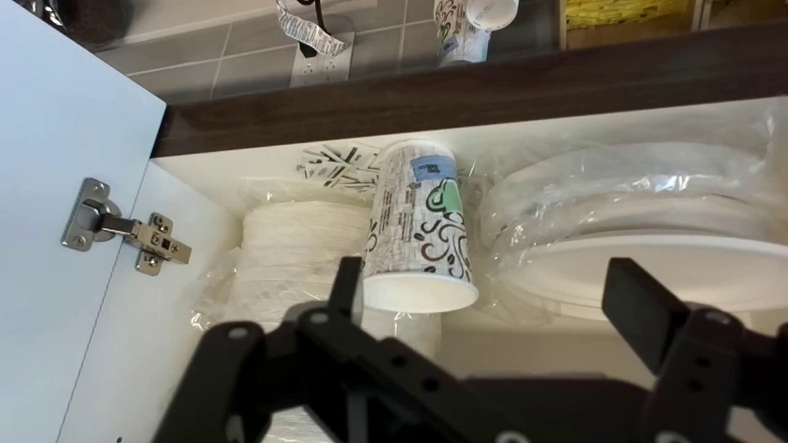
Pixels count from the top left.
How far does the camera sit from the cup seen at <418, 222>?
=> 303 millimetres
I'm curious how wide the cup seen at <418, 222> is.
=> 67 millimetres
length the cup seen at <418, 222> please
=> 128 millimetres
